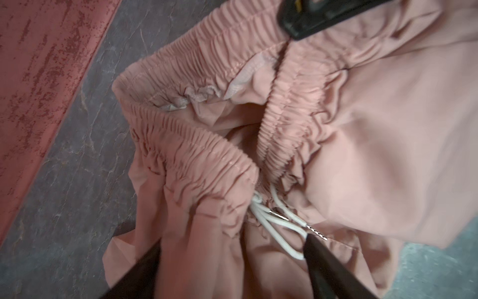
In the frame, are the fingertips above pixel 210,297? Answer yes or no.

Yes.

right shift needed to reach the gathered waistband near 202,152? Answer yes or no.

No

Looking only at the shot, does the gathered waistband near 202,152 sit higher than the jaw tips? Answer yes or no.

Yes.

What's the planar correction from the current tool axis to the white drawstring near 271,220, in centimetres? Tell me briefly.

Move 3.4 cm to the right and 3.9 cm down.

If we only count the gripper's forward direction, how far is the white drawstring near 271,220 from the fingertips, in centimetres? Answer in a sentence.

The axial distance from the jaws to the white drawstring near 271,220 is 5.1 cm.

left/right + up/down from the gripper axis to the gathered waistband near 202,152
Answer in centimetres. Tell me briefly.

Go 1.8 cm to the left and 4.5 cm up.

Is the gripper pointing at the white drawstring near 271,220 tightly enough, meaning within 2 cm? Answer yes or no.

No

